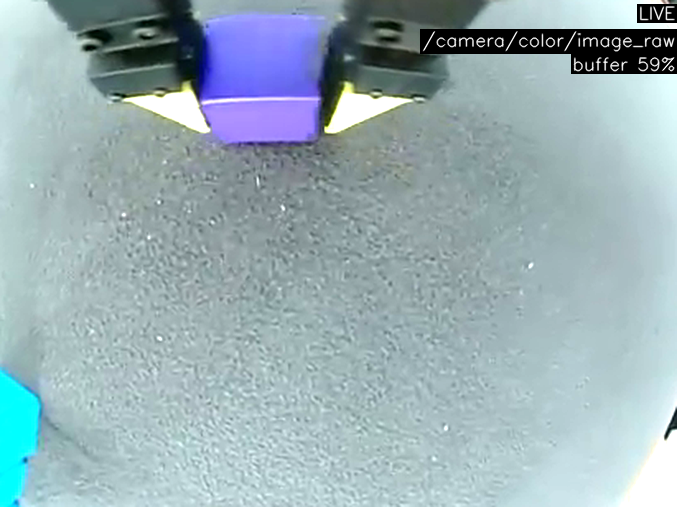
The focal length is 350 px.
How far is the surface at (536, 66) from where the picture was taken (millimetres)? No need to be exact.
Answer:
approx. 121mm
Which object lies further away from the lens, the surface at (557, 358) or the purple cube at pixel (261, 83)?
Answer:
the surface at (557, 358)
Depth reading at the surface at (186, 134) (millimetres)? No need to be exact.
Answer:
approx. 105mm
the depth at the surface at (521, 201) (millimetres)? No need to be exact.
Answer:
approx. 115mm
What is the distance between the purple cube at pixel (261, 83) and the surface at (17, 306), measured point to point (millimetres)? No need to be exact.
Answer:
approx. 127mm
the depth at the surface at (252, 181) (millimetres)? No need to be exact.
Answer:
approx. 106mm
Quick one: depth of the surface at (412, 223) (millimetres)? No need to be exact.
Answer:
approx. 110mm
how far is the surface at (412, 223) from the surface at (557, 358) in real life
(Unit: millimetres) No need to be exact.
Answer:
approx. 81mm
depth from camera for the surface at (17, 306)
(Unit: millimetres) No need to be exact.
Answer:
approx. 93mm
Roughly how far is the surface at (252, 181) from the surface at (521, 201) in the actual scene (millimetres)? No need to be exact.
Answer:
approx. 96mm
